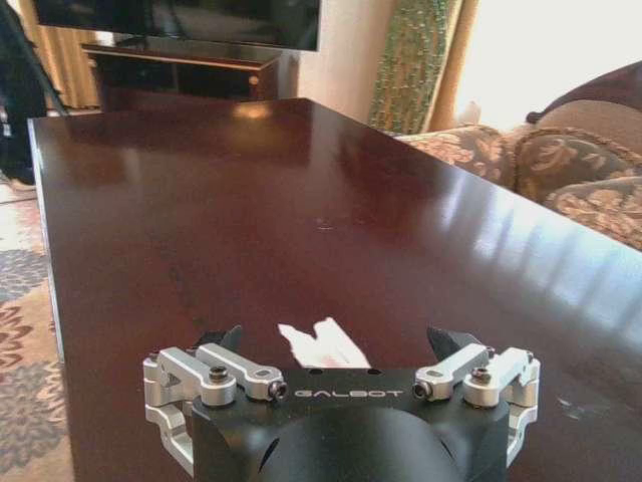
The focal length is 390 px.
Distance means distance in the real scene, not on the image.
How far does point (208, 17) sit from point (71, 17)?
2.565 ft

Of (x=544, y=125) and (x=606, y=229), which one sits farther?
(x=544, y=125)

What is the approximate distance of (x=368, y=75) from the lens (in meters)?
2.76

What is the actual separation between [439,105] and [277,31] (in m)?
1.12

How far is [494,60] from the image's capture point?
2278mm

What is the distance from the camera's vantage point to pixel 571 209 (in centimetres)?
111.6

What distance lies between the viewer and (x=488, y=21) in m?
2.26

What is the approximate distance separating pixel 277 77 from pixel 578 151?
173.4 centimetres

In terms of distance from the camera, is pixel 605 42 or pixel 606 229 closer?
pixel 606 229

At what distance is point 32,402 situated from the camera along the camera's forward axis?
40.31 inches

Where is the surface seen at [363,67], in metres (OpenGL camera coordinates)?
(0.323, 1.223, -2.704)

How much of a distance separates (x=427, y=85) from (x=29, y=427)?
2036mm

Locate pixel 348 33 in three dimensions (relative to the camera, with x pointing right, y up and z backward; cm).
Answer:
(20.5, 136.2, -251.8)

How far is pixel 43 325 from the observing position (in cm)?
124.5

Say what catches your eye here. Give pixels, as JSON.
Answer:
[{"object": "paper scrap", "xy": [321, 343]}]

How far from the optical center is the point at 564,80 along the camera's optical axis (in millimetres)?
1986

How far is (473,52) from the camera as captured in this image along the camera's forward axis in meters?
2.35

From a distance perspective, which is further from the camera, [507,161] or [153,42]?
[153,42]
